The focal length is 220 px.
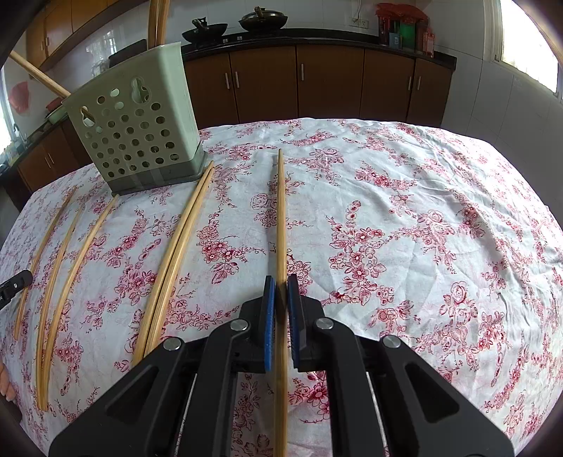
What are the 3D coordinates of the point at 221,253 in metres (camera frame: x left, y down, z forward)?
(0.042, 0.018, 0.148)

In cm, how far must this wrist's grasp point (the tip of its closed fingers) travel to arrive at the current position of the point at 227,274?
3.8

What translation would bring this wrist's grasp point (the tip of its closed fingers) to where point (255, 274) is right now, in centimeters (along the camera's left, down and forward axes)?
(1.8, -0.7, 0.8)

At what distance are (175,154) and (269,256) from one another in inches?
5.56

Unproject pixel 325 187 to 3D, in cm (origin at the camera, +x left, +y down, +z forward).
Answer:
(-4.0, -3.6, 19.1)

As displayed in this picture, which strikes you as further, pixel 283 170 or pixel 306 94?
pixel 306 94

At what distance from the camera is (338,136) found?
261mm

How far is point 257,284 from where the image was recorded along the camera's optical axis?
132 millimetres

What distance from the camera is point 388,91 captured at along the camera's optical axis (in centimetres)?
107.3

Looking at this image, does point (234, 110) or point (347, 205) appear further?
point (234, 110)

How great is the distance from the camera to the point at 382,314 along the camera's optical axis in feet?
0.37

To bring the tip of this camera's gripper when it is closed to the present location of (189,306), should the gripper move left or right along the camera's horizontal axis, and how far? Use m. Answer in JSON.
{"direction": "left", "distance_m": 0.059}

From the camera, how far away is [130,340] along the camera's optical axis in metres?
0.10

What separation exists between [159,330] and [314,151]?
0.744 ft

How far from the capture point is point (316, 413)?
0.259ft

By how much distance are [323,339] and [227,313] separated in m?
0.07

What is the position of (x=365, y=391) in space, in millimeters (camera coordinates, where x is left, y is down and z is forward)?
(-22, 43, 43)

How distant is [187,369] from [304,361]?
0.04 meters

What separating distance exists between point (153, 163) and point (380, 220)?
0.22m

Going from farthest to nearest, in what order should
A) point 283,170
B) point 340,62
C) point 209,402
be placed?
point 340,62, point 283,170, point 209,402

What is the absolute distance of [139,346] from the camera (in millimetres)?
99

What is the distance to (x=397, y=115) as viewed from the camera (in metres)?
1.20

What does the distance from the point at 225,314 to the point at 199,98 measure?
1.35 meters

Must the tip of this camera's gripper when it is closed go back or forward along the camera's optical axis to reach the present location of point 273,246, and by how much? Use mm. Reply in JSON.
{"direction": "forward", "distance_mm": 21}

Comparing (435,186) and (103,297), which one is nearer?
(103,297)

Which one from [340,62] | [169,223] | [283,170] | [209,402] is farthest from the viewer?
[340,62]

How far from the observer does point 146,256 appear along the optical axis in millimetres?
149
